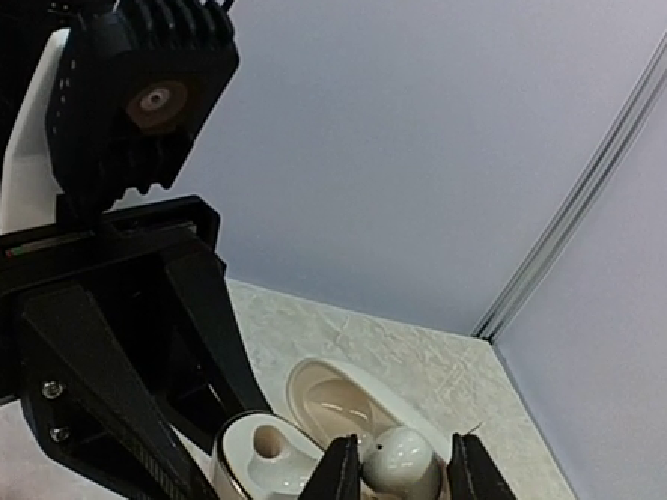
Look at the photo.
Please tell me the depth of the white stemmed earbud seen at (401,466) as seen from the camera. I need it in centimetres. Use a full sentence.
Measured from the camera, the white stemmed earbud seen at (401,466) is 8.6 centimetres away.

